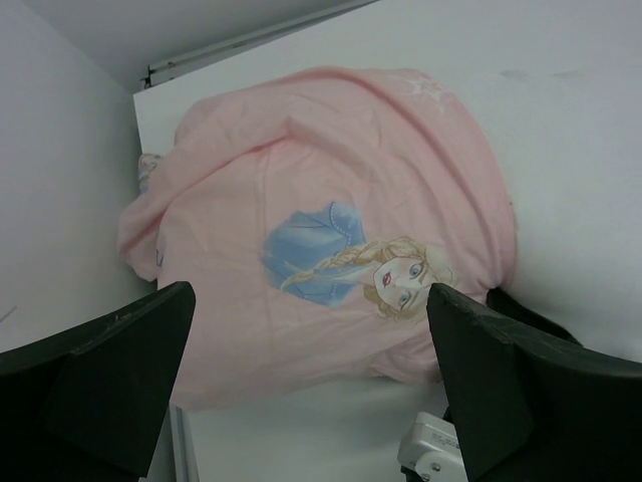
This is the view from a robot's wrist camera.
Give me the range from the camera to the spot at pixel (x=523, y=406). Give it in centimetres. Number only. 7.9
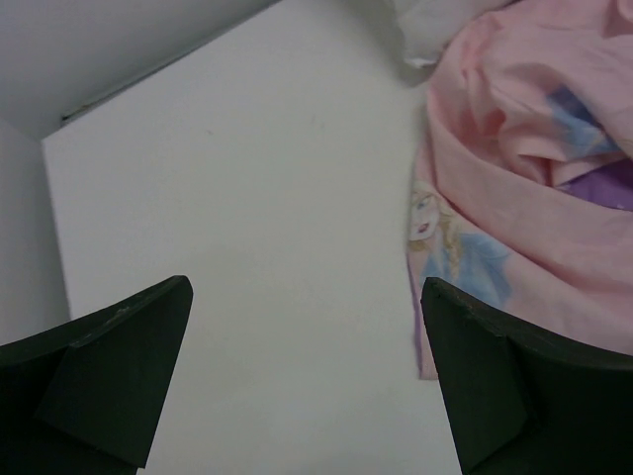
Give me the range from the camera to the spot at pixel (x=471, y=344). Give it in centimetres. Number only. 10.3
